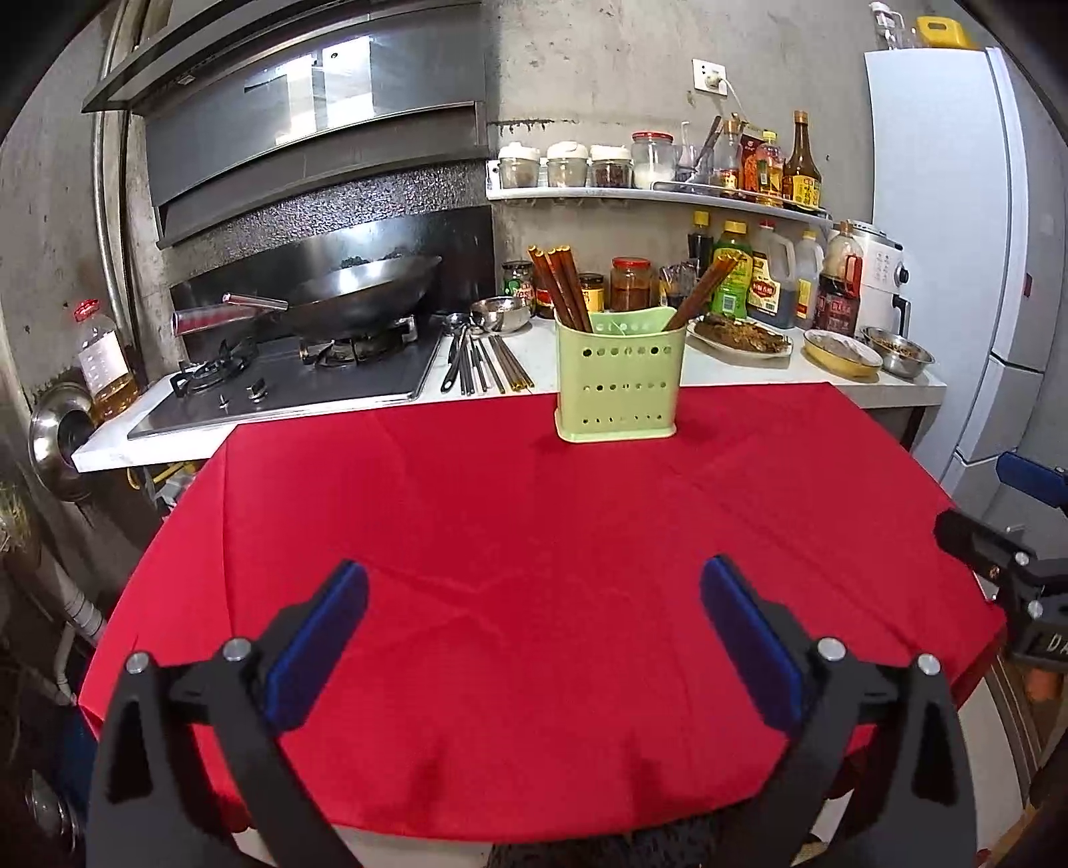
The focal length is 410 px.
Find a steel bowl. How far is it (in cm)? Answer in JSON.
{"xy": [502, 314], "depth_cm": 77.7}
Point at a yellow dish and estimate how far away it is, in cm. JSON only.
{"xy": [832, 350], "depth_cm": 61.3}
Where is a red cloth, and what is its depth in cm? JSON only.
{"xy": [535, 676], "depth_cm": 24.3}
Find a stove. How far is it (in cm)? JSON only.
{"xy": [361, 368], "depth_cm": 66.3}
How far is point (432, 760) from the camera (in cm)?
19.2
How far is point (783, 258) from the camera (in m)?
0.77
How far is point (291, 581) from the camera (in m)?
0.30
